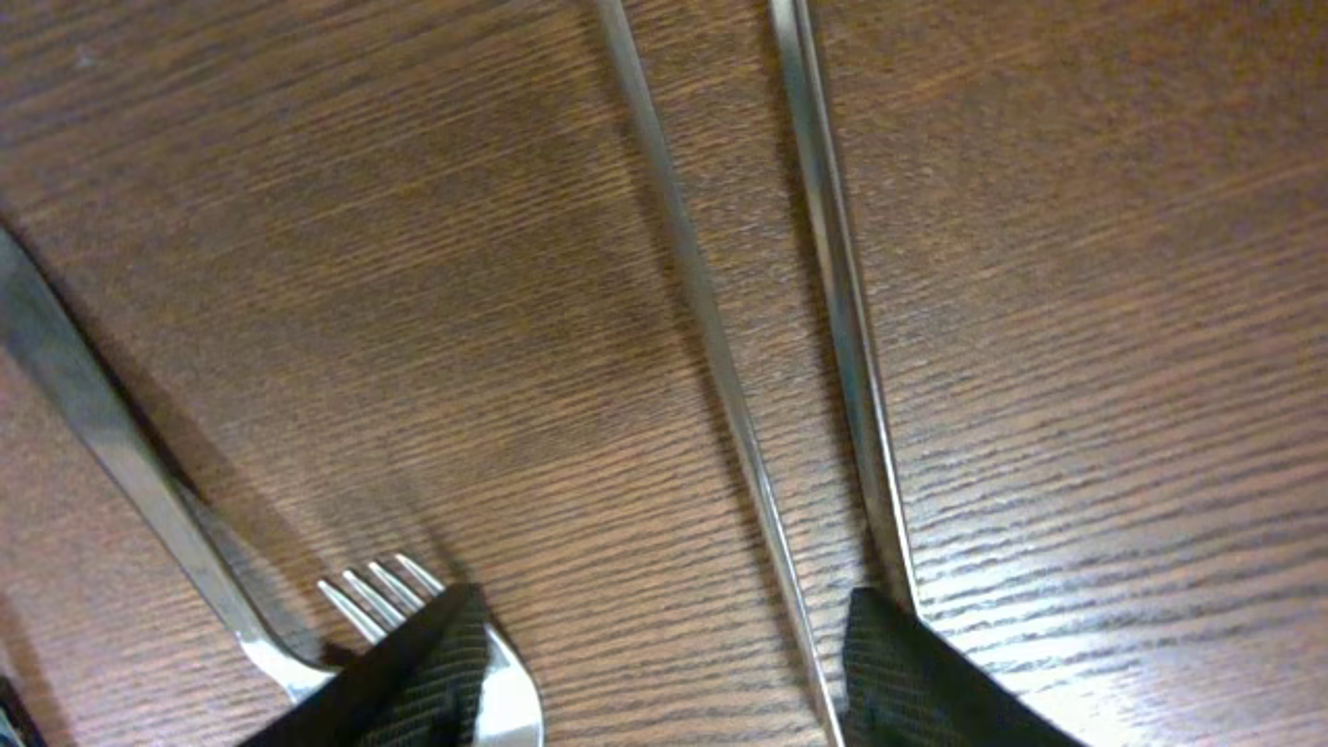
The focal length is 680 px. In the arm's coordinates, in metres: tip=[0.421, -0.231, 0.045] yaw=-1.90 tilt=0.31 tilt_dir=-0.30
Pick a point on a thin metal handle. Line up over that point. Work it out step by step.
Thin metal handle: pixel (706, 316)
Going straight down, the gripper lands at: (660, 503)
Gap right in the image ≈ 0.008 m
Gap up in the image ≈ 0.041 m
Image right, in the arm's axes = (cos(yaw), sin(yaw)) = (cos(-1.90), sin(-1.90)) = (-0.323, -0.946)
Image up, in the arm's axes = (-sin(yaw), cos(yaw)) = (0.946, -0.323)
Move = gap right × image right + gap up × image up = 0.008 × (-0.323, -0.946) + 0.041 × (0.946, -0.323) = (0.036, -0.021) m
Target = tip + move = (0.421, -0.231) + (0.036, -0.021) = (0.457, -0.252) m
Distance to move = √(0.036² + (-0.021)²) = 0.042 m
Lined up before moving (within 0.02 m)? 0.042 ≥ 0.02, so no
